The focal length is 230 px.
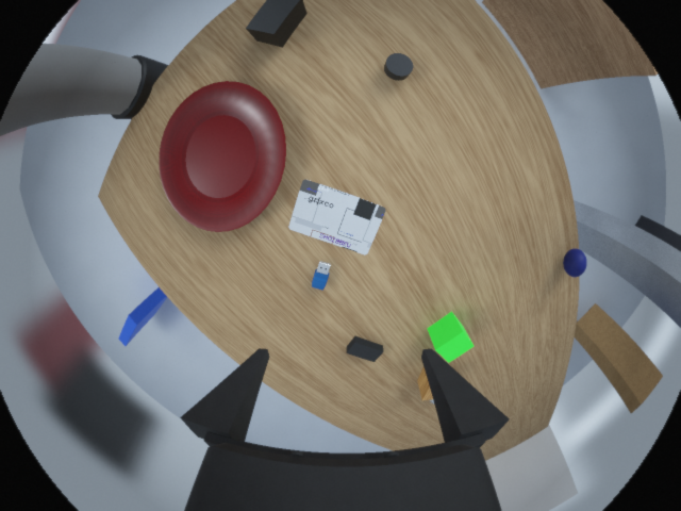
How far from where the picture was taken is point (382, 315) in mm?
271

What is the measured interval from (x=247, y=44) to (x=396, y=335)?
0.39 metres

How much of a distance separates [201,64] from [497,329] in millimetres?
527

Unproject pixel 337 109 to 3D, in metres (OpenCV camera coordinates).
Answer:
(-0.002, -0.135, 0.180)

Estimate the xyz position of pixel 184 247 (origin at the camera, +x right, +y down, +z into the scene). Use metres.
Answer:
(-0.198, -0.010, 0.242)

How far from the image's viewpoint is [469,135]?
0.596ft

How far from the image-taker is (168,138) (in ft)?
0.57

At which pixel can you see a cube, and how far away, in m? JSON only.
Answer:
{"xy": [449, 338], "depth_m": 0.239}

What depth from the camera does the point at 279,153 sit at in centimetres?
18.5

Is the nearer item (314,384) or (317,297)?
(317,297)

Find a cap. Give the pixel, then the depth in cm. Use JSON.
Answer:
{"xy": [398, 66], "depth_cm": 14.8}

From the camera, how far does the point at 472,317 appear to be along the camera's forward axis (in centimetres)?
27.1

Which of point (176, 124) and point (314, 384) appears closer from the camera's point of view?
point (176, 124)

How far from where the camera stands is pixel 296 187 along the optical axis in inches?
8.35

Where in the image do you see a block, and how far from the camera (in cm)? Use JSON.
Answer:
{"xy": [364, 349], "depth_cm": 27.9}

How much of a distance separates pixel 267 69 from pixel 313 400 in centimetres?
49.2

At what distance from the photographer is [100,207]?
1095 mm

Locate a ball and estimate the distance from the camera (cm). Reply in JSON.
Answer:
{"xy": [575, 262], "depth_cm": 19.8}

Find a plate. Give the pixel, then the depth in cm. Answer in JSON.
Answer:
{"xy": [222, 155], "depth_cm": 19.5}

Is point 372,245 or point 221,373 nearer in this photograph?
point 372,245

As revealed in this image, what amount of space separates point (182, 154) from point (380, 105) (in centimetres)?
21.2

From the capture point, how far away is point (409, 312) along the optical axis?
268 millimetres

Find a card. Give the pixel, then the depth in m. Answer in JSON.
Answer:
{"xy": [336, 217], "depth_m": 0.222}
